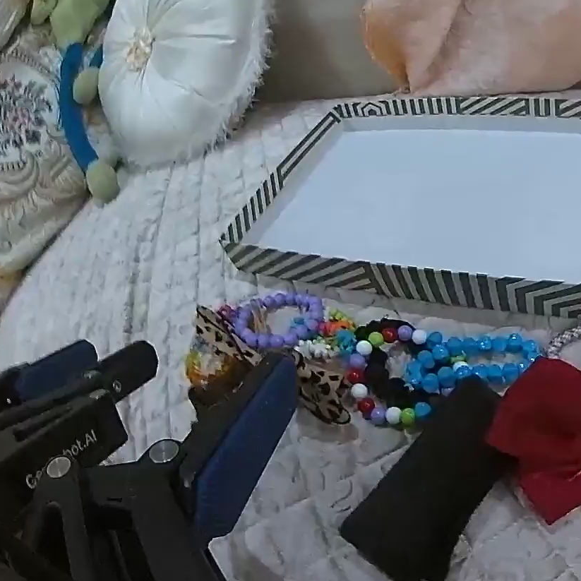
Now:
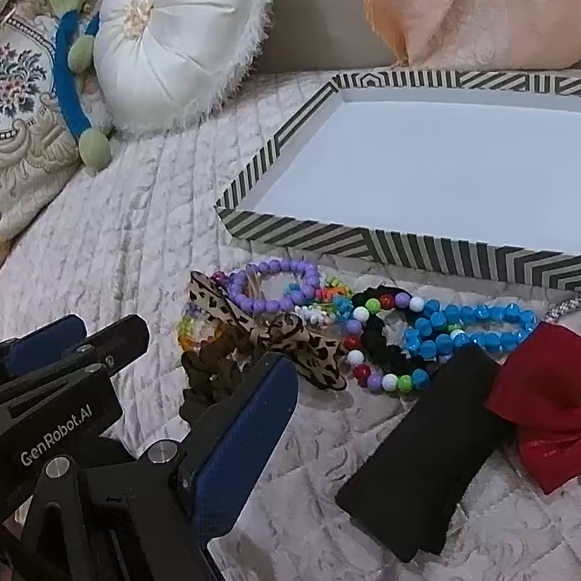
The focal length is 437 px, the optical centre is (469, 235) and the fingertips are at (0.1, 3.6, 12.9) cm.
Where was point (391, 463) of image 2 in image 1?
[395, 493]
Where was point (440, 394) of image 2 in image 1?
[443, 426]
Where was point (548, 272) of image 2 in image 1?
[550, 301]
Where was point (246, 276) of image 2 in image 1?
[251, 310]
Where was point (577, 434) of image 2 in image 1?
[580, 464]
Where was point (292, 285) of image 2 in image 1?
[297, 319]
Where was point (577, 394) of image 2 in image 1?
[578, 425]
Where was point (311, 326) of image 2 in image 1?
[315, 360]
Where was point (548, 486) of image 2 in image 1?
[550, 516]
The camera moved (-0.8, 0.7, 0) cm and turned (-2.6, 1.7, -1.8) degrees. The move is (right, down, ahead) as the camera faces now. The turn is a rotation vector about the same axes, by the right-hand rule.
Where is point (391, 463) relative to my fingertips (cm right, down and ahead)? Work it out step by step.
In image 1: (395, 493)
Lens distortion: too large to triangulate
Depth by eye ≈ 17.0 cm
Right of the camera ≈ -3.4 cm
Down from the camera ≈ 10.0 cm
Offset = (right, down, depth) - fingertips = (-3.4, 10.0, 17.0) - (0.1, 3.6, 12.9) = (-3.5, 6.4, 4.1) cm
Would closing now pinch that exact spot? no
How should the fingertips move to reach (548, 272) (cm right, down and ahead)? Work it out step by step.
In image 1: (550, 301)
Lens distortion: small
Corrected for the turn = (550, 301) rotated by (2.6, -1.7, 1.8) degrees = (534, 283)
Shift in x = 534 - 548 = -14 px
Pixels from centre = 534 - 469 = 65 px
Depth = (focal length * move right - pixels from centre * move ahead) / shift = (437 * (-0.8) - 65 * 0) / (-14) = (-349.6 - 0) / (-14) = -349.6 / (-14) = 25.0 cm
Right of the camera = (x - centre x) * depth / focal length = (548 - 469) * 25.0 / 437 = 4.5 cm
Down from the camera = (y - centre y) * depth / focal length = (272 - 235) * 25.0 / 437 = 2.1 cm
Offset = (right, down, depth) - fingertips = (4.5, 2.1, 25.0) - (0.1, 3.6, 12.9) = (4.4, -1.5, 12.1) cm
Would closing now pinch that exact spot? no
